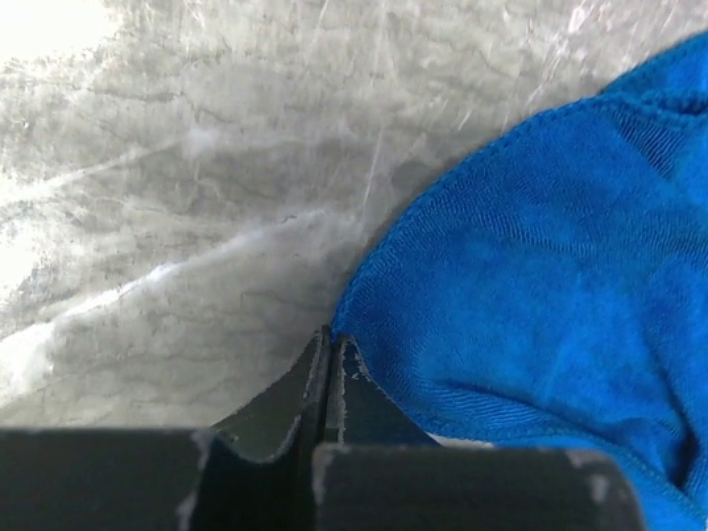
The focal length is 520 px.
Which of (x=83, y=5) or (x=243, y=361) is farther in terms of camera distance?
(x=243, y=361)

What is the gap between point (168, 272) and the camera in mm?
130

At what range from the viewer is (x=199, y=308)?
136 mm

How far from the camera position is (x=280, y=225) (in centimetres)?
13.8

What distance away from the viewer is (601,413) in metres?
0.200

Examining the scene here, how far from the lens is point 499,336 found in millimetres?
174

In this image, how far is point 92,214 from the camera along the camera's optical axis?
0.120 m

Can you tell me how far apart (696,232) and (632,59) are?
6.2 centimetres

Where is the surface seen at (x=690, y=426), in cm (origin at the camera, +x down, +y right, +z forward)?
(6.4, 13.5, 20.2)

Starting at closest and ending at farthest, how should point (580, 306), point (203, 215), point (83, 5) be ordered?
point (83, 5), point (203, 215), point (580, 306)

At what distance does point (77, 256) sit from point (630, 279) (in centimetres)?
17.5

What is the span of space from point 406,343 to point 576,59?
101 millimetres

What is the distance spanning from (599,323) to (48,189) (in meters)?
0.178

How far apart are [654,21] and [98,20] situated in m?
0.161

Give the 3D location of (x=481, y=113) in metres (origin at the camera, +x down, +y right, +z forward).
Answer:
(-0.044, 0.037, 0.151)

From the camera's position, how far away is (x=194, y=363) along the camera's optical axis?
14.0 cm

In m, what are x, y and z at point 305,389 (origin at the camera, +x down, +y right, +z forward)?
(0.024, -0.009, 0.098)

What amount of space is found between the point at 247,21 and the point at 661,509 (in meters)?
0.234

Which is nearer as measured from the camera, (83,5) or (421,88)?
(83,5)

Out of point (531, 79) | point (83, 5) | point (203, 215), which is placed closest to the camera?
point (83, 5)

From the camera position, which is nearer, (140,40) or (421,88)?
(140,40)

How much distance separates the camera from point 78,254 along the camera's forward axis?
0.121 meters

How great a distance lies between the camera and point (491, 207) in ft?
0.513
